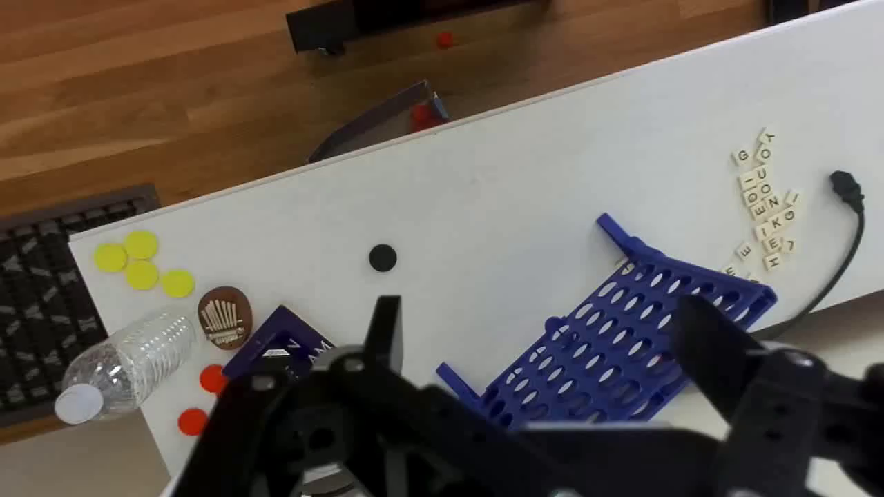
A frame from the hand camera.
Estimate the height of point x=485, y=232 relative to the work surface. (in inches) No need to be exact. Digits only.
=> 0
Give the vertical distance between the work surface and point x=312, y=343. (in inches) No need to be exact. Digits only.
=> 1
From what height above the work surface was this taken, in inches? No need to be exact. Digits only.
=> 23
